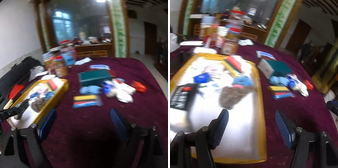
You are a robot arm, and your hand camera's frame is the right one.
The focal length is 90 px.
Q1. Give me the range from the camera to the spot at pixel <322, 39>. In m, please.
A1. approximately 3.567 meters

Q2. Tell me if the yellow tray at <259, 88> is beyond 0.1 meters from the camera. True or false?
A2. true

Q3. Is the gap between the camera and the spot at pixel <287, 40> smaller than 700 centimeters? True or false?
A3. true

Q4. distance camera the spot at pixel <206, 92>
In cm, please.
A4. approximately 19.3 centimeters

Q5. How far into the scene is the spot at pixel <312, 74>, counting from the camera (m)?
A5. approximately 2.464 meters

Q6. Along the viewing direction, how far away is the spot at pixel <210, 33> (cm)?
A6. approximately 36.6 centimeters

